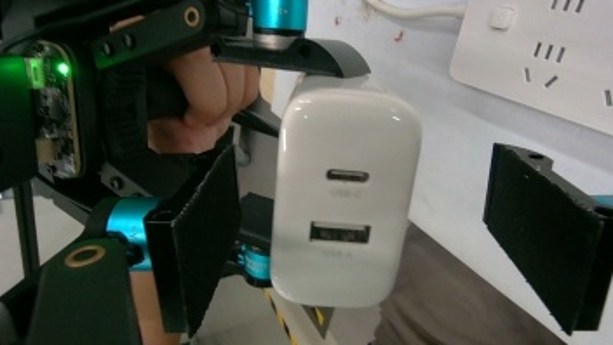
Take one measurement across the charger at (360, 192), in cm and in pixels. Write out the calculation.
Actual span ≈ 2.2 cm
Edge pixels: (275, 187), (409, 196)
Span in pixels = √((409 - 275)² + (196 - 187)²) = 134 px
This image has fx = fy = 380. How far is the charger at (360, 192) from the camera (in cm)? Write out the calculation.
Distance from the camera = focal length · actual span / span in pixels = 380 · 2.2 / 134 = 6.2 cm
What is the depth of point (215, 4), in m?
0.088
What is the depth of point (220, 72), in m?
0.177
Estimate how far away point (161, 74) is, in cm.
16.6
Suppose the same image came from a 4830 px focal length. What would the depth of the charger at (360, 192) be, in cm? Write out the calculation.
Distance from the camera = focal length · actual span / span in pixels = 4830 · 2.2 / 134 = 79.3 cm
